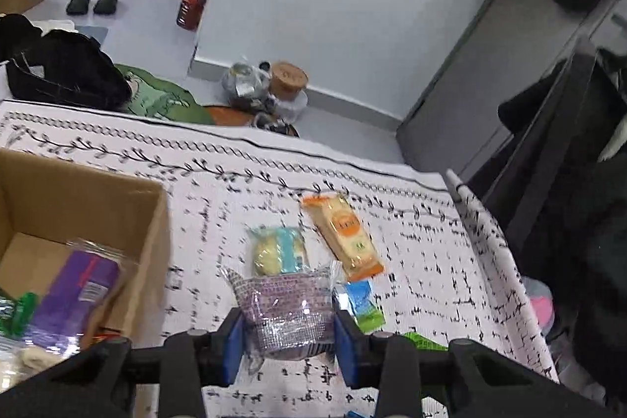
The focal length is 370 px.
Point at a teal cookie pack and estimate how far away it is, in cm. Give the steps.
Position in the image: (280, 249)
Endpoints: (251, 252), (305, 248)
Apparent size = √((305 − 251)² + (252 − 248)²) = 54 px
Actual size ≈ 4.8 cm
Depth = focal length × actual size / apparent size = 370 × 4.8 / 54 = 32.9 cm
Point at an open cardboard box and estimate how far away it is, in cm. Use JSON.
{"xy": [47, 197], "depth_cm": 23.3}
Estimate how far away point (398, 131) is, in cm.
148.3
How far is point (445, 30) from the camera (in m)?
1.120
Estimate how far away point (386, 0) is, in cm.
104.8
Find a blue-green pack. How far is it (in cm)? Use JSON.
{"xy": [361, 303], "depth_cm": 31.2}
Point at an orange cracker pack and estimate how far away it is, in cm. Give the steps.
Position in the image: (344, 232)
Endpoints: (318, 194), (370, 277)
Apparent size = √((370 − 318)² + (277 − 194)²) = 98 px
Actual size ≈ 10.2 cm
Depth = focal length × actual size / apparent size = 370 × 10.2 / 98 = 38.5 cm
